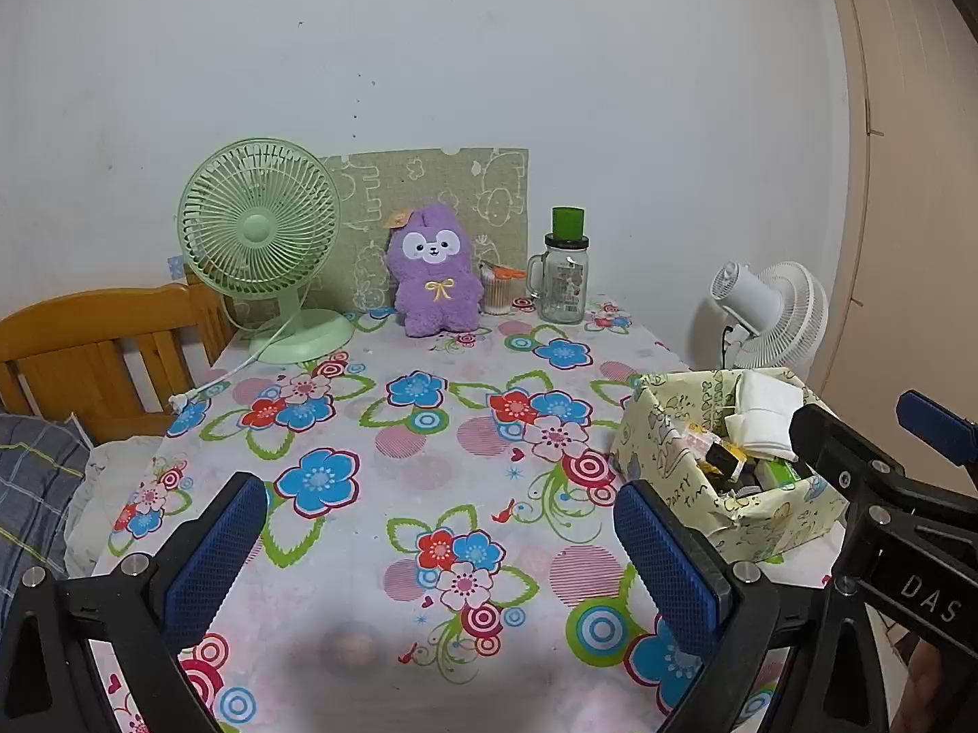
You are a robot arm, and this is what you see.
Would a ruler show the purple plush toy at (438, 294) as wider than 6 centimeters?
Yep.
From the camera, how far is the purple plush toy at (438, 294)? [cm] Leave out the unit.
63.7
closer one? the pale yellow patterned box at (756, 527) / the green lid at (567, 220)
pale yellow patterned box
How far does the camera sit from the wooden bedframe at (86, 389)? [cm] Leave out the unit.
71.5
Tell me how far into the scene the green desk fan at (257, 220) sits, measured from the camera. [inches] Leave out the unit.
18.0
